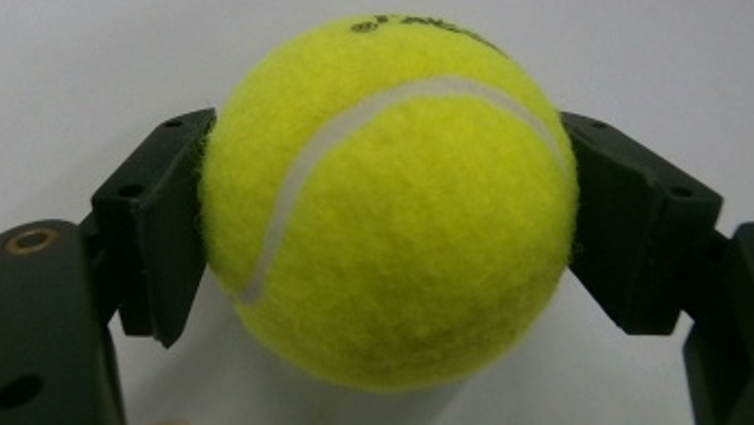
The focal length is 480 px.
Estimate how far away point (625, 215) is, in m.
0.081
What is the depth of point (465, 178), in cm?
6.7
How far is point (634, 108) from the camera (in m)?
0.143
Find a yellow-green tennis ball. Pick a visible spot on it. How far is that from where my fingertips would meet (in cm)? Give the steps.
Where the fingertips would meet: at (369, 163), depth ≈ 10.8 cm
Yellow-green tennis ball: at (389, 189), depth ≈ 6.5 cm
Ahead = object depth − fingertip depth = 6.5 − 10.8 = -4.3 cm
Right of the fingertips ≈ 0.1 cm
Down from the fingertips ≈ 0.5 cm
Total distance = √(ahead² + right² + down²) = √((-4.3)² + 0.1² + 0.5²) = 4.3 cm
